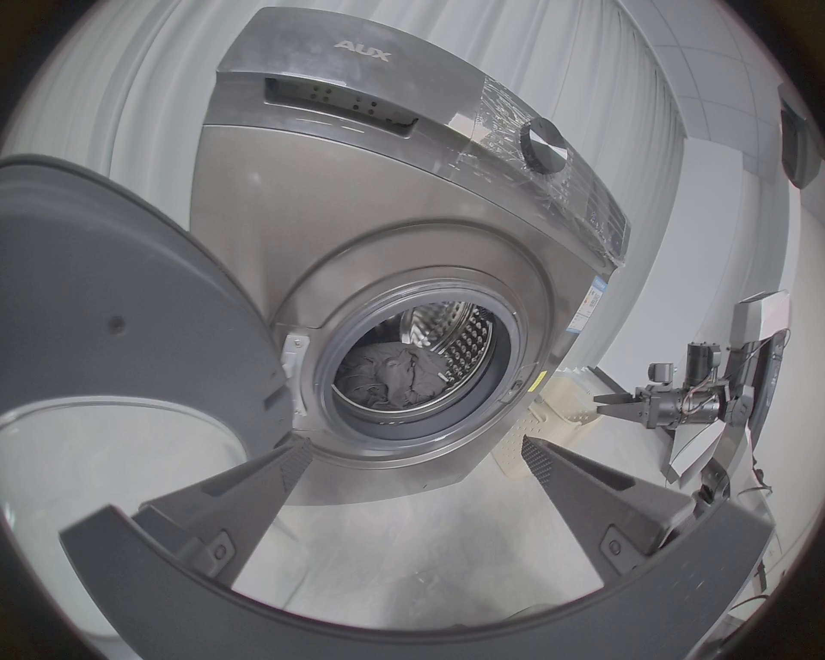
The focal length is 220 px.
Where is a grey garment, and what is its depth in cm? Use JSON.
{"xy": [379, 377], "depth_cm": 45.6}
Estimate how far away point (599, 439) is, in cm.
102.7
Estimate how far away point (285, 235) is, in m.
0.162
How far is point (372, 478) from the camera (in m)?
0.437
